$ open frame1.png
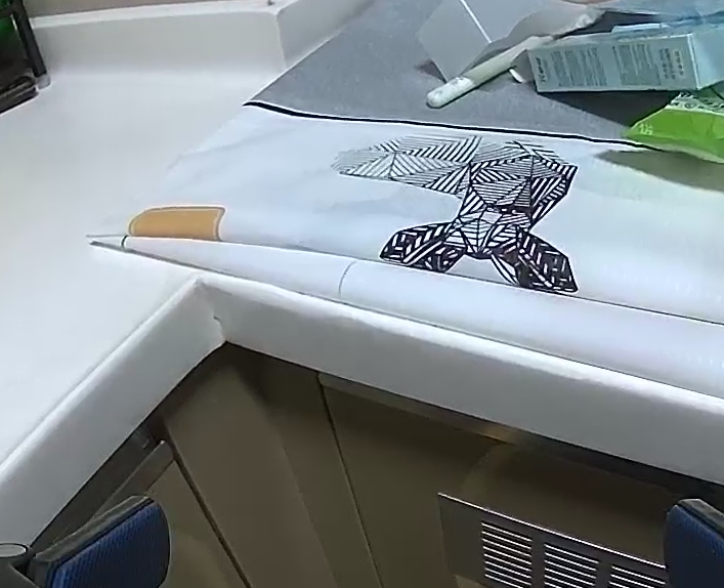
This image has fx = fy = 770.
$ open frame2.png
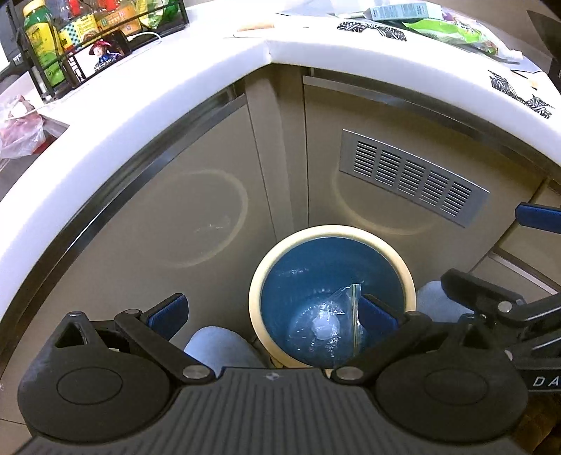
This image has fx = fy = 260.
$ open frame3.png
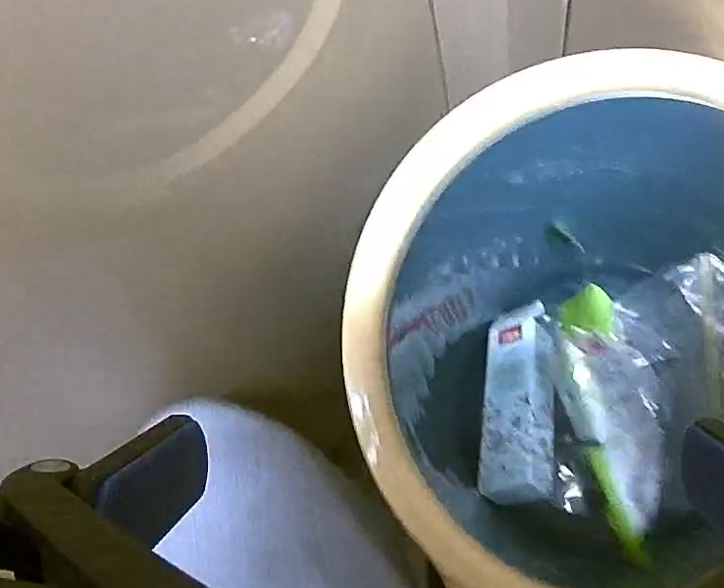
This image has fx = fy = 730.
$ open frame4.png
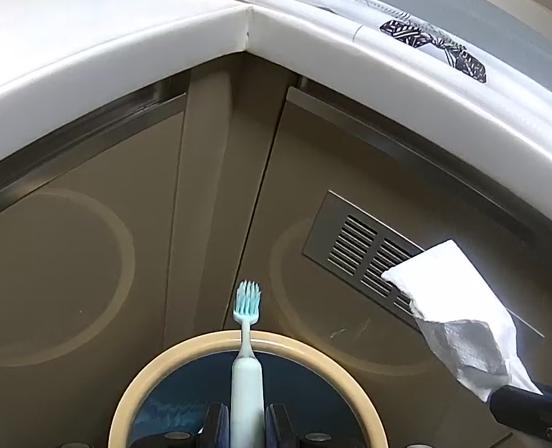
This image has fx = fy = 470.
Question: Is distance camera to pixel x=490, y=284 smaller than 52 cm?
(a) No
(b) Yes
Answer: (b)

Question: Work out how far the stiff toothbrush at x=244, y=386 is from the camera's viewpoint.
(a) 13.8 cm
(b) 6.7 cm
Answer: (a)

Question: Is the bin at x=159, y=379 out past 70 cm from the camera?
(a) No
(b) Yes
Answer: (a)

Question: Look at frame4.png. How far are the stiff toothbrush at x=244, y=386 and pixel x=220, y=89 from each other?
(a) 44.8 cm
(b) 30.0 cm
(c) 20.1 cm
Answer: (b)

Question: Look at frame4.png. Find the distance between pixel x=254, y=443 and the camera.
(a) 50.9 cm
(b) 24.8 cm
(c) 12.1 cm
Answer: (c)

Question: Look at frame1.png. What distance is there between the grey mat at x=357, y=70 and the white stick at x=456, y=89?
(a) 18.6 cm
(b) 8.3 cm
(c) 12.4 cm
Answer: (b)

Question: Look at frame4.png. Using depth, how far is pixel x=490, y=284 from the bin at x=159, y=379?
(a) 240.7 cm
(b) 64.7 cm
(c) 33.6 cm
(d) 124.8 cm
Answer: (c)

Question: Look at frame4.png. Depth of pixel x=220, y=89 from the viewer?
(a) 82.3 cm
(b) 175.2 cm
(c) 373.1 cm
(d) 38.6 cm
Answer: (d)

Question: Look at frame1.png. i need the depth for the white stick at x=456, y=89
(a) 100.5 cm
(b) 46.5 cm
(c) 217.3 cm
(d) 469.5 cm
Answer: (b)

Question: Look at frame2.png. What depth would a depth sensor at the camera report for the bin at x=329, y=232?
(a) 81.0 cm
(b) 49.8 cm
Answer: (b)

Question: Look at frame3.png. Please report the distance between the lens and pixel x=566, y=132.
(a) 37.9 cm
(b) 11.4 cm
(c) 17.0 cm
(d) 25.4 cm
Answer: (a)

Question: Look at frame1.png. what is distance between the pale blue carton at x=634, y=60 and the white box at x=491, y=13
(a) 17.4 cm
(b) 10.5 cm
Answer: (b)

